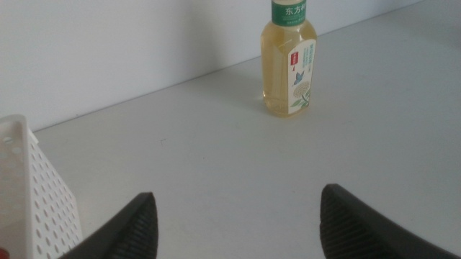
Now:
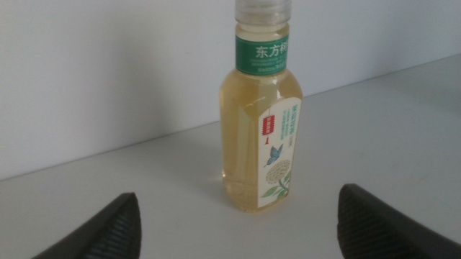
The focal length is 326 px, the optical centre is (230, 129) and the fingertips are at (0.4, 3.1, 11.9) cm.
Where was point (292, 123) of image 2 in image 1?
[310, 56]
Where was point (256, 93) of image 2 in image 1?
[286, 37]
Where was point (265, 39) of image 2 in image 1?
[291, 3]
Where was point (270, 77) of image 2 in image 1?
[295, 27]
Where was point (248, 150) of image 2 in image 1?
[281, 75]
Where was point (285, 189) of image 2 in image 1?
[306, 101]
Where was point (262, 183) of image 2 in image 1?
[291, 97]
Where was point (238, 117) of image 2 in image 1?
[273, 54]
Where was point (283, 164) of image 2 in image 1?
[304, 84]
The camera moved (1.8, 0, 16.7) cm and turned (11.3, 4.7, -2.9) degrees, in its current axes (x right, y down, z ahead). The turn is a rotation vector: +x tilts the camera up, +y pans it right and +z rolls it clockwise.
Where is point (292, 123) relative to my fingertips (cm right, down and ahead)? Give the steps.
Match in image 1: (310, 56)
Lens distortion: small
With the camera's turn undone = (310, 56) rotated by (-11.3, -4.7, 2.9) degrees = (282, 125)
Parallax in x = 282 - 292 = -10 px
Pixels from centre = 282 - 230 = 52 px
Depth = (focal length · move right - pixels from centre · move ahead) / parallax = (326 · 1.8 - 52 · 16.7) / (-10) = (586.8 - 868.4) / (-10) = -281.6 / (-10) = 28.2 cm
Right of the camera = (x - centre x) · depth / focal length = (292 - 230) · 28.2 / 326 = 5.4 cm
Down from the camera = (y - centre y) · depth / focal length = (123 - 129) · 28.2 / 326 = -0.5 cm
From the fingertips = (right, down, depth) - fingertips = (5.4, -0.5, 28.2) - (0.4, 3.1, 11.9) = (5.0, -3.6, 16.3) cm
Between the fingers? no
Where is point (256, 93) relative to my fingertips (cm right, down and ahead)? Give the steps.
Match in image 1: (286, 37)
Lens distortion: small, but the shift is too small to rely on once the turn is undone
Depth ≈ 25.6 cm
Right of the camera = (x - centre x) · depth / focal length = (256 - 230) · 25.6 / 326 = 2.0 cm
Down from the camera = (y - centre y) · depth / focal length = (93 - 129) · 25.6 / 326 = -2.8 cm
From the fingertips = (right, down, depth) - fingertips = (2.0, -2.8, 25.6) - (0.4, 3.1, 11.9) = (1.6, -5.9, 13.7) cm
Between the fingers? no
